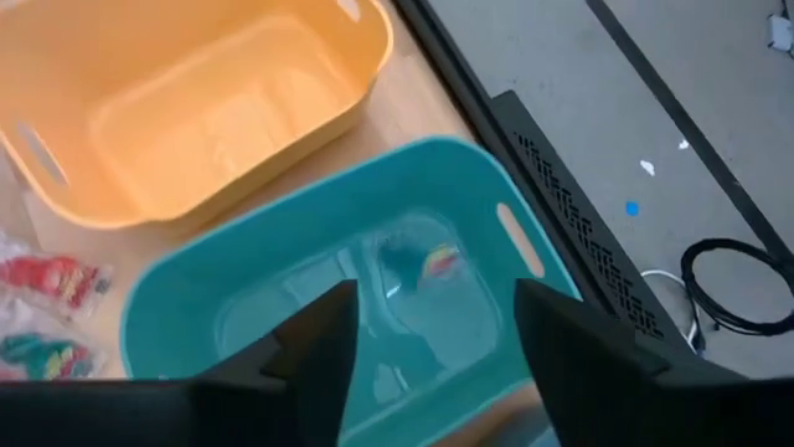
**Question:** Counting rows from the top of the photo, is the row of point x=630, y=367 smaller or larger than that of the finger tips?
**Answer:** The row number is larger for point x=630, y=367.

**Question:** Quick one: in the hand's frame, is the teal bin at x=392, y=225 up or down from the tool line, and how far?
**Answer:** You'd move 4.1 cm down.

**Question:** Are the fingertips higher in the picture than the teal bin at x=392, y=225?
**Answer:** No.

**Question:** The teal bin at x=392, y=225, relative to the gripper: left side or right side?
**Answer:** The teal bin at x=392, y=225? left.

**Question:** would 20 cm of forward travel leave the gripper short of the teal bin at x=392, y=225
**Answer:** no

